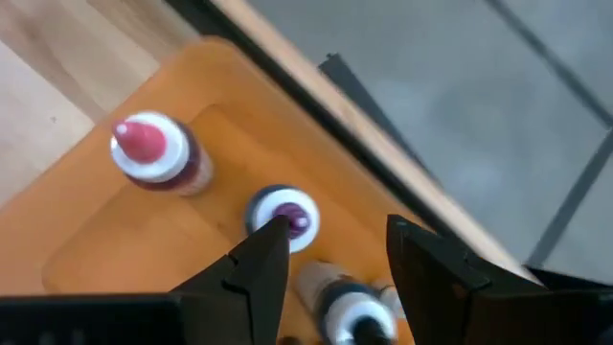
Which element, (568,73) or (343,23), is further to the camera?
(568,73)

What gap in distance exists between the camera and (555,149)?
1.292m

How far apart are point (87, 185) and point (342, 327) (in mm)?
183

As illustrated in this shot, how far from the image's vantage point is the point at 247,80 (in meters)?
0.203

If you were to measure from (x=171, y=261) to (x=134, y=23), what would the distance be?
0.168 metres

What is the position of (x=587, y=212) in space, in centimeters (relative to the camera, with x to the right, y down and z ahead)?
(117.4, 16.8, 130.1)

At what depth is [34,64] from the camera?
201mm

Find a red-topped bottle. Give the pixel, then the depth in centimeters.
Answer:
[153,153], 11.7 centimeters

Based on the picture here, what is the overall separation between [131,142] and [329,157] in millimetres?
145

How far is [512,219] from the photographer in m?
1.215

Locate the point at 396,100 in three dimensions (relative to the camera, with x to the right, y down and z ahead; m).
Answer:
(0.317, -0.270, 1.152)

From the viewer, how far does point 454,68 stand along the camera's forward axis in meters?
1.221

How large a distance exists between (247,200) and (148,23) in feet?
0.475

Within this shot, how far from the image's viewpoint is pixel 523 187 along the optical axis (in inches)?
48.83

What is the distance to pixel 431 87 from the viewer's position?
3.902 feet

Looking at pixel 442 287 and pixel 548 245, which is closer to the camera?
pixel 442 287

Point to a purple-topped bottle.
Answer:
(284, 213)

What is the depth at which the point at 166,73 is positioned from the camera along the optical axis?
184 mm
